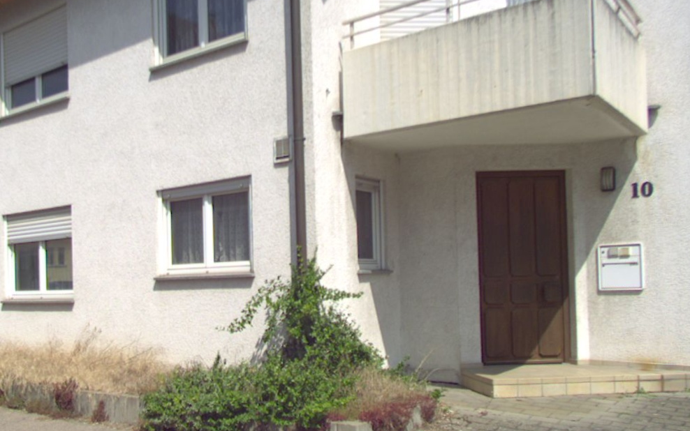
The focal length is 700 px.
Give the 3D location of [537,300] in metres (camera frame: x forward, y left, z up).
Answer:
(8.25, -2.09, -0.93)

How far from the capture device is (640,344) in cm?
801

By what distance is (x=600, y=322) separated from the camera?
8217 mm

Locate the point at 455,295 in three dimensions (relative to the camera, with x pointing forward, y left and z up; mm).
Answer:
(7994, -1183, -862)

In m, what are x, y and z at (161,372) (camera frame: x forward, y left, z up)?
(7.43, 2.02, -1.69)

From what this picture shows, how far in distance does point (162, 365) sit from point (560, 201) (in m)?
4.87

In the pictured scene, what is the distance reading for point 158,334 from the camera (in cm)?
788

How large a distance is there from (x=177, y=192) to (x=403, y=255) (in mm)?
2719

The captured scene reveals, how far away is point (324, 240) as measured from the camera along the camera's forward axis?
696 cm

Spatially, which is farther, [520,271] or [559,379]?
[520,271]

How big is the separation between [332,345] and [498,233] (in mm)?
2597

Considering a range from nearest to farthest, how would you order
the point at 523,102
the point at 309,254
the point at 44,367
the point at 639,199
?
1. the point at 523,102
2. the point at 309,254
3. the point at 44,367
4. the point at 639,199

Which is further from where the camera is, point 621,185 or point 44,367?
point 621,185

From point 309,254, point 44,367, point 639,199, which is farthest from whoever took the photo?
point 639,199

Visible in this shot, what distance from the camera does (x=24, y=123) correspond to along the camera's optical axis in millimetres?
9472

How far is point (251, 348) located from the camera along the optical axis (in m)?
7.18

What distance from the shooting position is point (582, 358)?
8.16 metres

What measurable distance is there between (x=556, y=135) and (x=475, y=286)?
1814 mm

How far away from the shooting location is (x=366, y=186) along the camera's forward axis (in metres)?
8.05

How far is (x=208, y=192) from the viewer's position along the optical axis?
7.73 meters

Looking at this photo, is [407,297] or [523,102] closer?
[523,102]

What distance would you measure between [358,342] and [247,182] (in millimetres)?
2064

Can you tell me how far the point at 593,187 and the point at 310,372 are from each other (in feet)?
13.1
